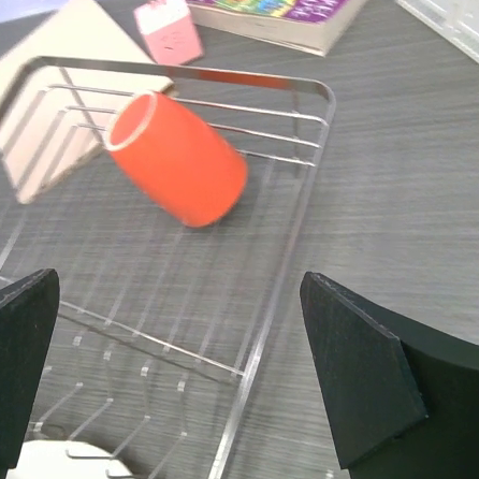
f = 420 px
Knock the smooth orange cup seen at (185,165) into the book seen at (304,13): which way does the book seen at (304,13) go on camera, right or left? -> Right
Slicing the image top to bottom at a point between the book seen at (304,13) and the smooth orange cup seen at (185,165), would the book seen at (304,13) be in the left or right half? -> Right
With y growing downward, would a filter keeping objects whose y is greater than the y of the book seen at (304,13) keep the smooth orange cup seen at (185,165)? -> Yes
